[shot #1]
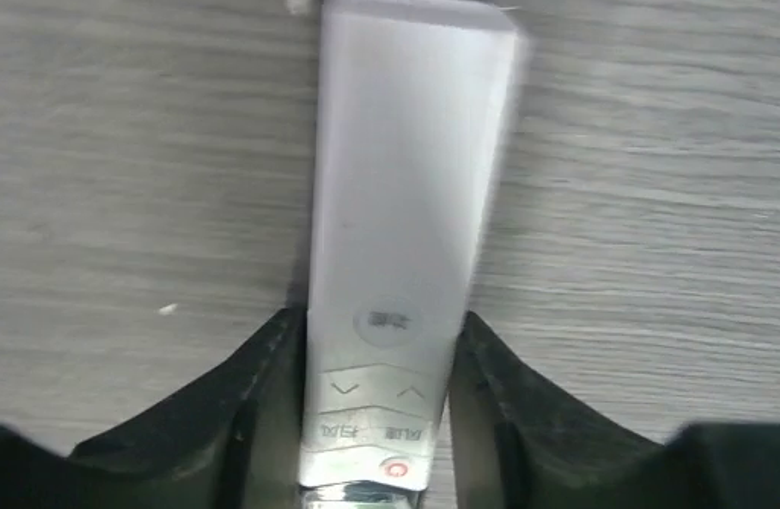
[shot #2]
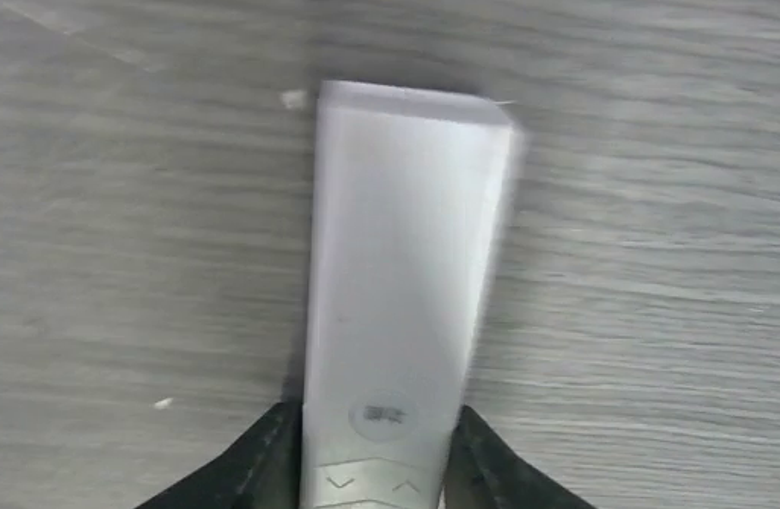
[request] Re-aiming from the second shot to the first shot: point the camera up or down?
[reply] down
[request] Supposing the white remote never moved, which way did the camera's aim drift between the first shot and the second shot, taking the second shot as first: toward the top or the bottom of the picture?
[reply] the bottom
